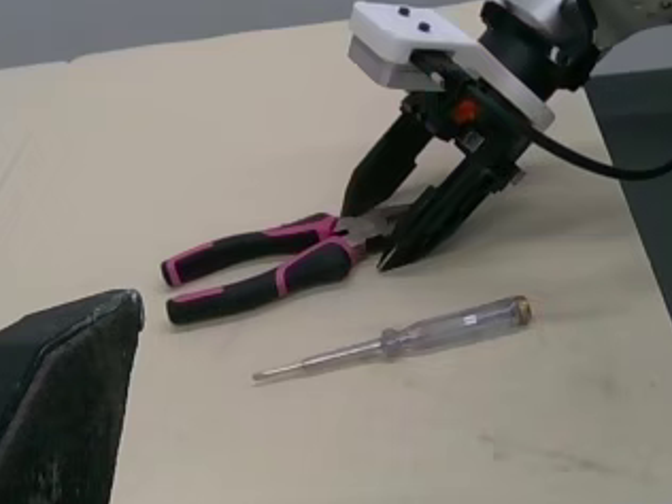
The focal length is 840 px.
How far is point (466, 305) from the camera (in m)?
0.406
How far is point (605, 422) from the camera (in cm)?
34.2
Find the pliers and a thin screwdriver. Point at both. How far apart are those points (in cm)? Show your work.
Pliers: at (326, 243), depth ≈ 43.2 cm
Thin screwdriver: at (464, 328), depth ≈ 38.9 cm
Difference across the image ≈ 7.6 cm
Depth difference = 43.2 - 38.9 = 4.3 cm
Distance = sqrt(difference across the image^2 + depth difference^2) = sqrt(7.6^2 + 4.3^2) = 8.7 cm
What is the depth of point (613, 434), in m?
0.336
